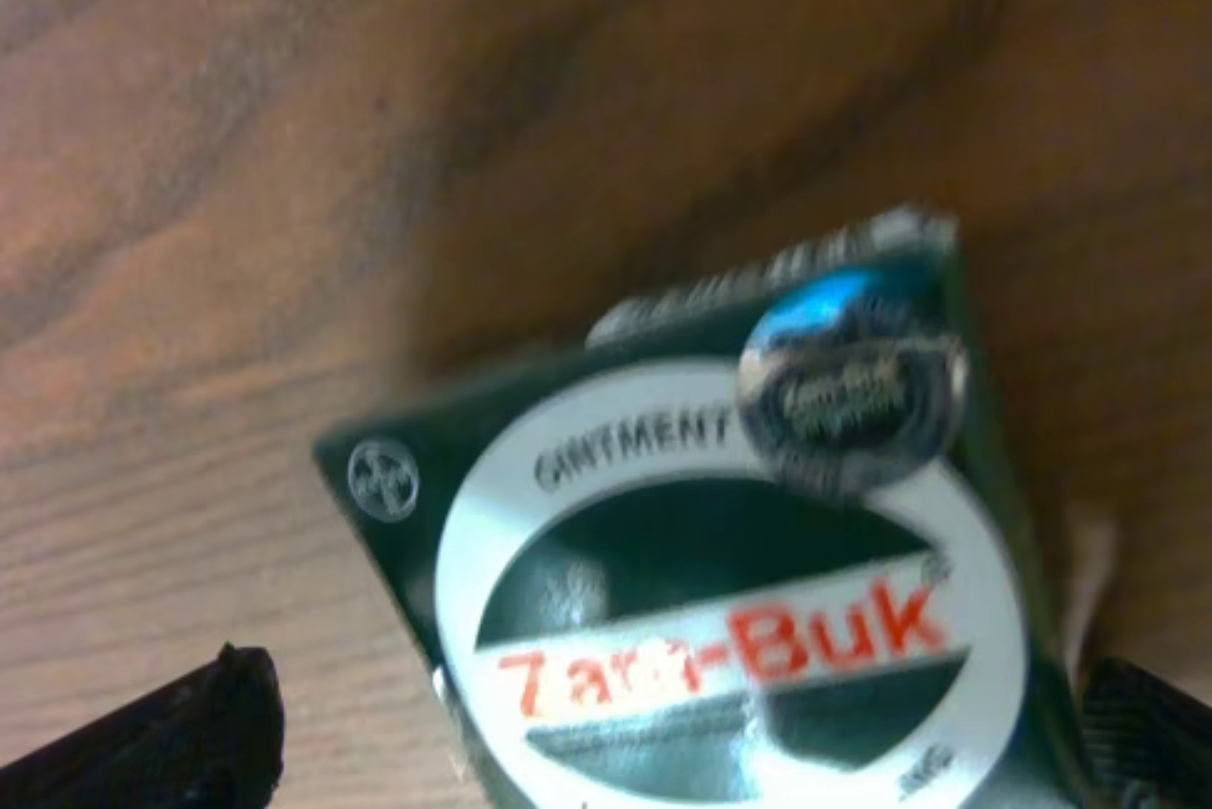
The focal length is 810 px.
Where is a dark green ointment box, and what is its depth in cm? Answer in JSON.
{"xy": [693, 526], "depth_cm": 7.1}
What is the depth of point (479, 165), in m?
0.089
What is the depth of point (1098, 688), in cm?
9.1
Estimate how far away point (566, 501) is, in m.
0.073
